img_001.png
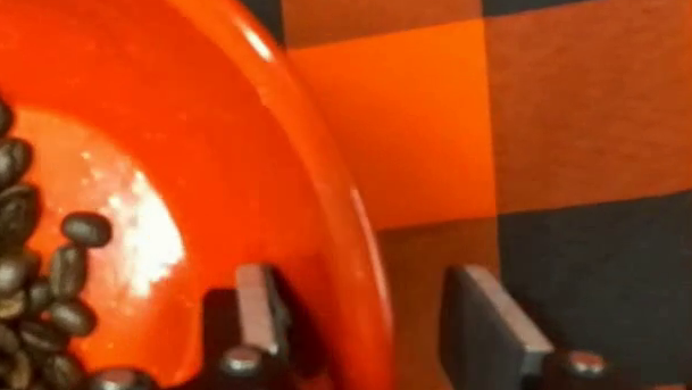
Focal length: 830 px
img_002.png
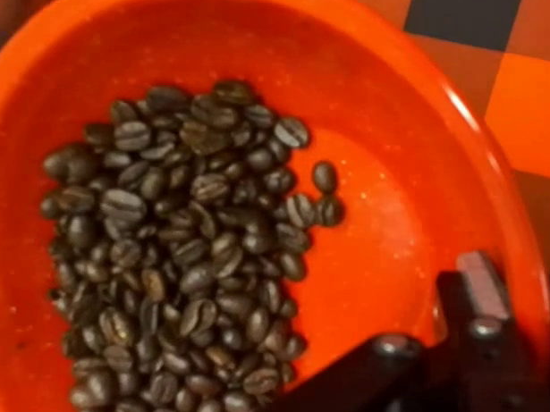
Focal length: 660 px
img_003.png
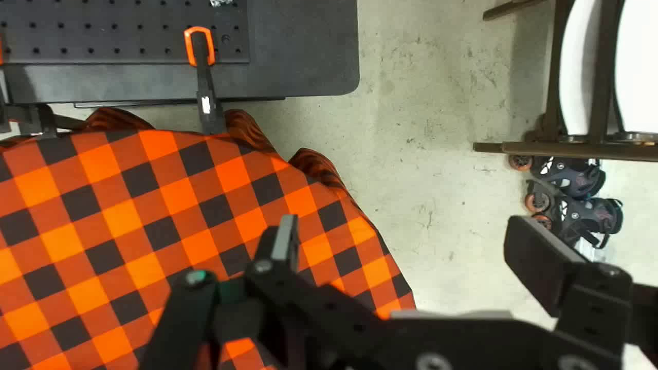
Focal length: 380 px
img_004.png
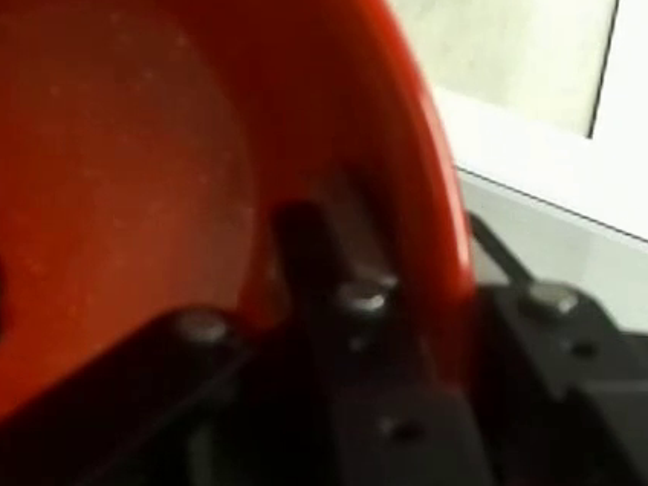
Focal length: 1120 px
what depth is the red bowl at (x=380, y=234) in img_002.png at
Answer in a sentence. That's 20.5 cm.
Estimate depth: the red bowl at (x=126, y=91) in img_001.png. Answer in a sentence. It's 17.4 cm away.
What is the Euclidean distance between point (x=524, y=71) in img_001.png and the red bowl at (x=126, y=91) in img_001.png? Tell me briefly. Looks like 8.4 cm.
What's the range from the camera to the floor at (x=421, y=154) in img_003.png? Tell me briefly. Close to 147.1 cm.
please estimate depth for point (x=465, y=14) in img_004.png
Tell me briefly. Looks like 291.8 cm.
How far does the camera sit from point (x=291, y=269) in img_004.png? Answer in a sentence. The depth is 15.2 cm.
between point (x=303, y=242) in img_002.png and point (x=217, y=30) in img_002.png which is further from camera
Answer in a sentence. The farther one is point (x=303, y=242) in img_002.png.
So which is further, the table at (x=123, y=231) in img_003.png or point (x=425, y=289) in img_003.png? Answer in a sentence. Point (x=425, y=289) in img_003.png lies farther out.
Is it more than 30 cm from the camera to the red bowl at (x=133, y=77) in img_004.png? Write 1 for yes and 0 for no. 0
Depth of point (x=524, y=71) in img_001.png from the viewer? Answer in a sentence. The camera is 18.4 cm from point (x=524, y=71) in img_001.png.
